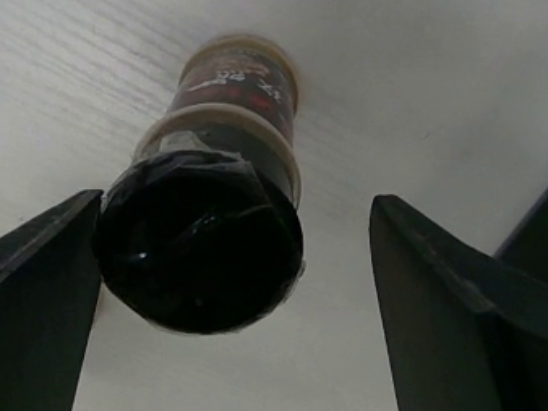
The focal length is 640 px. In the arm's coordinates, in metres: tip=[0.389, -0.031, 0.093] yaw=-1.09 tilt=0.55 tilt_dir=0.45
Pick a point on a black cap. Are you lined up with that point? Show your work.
Black cap: pixel (213, 206)
Spot straight below the gripper: (239, 206)
Gap right in the picture ≈ -0.004 m
Gap up in the picture ≈ 0.014 m
Picture right, in the arm's axes = (cos(yaw), sin(yaw)) = (cos(-1.09), sin(-1.09)) = (0.462, -0.887)
Picture up, in the arm's axes = (-sin(yaw), cos(yaw)) = (0.887, 0.462)
Move = gap right × picture right + gap up × picture up = -0.004 × (0.462, -0.887) + 0.014 × (0.887, 0.462) = (0.011, 0.010) m
New position = tip + move = (0.389, -0.031) + (0.011, 0.010) = (0.400, -0.021) m
Distance to move = √(0.011² + 0.010²) = 0.015 m
Lined up (within 0.02 m)? 0.015 < 0.02, so yes
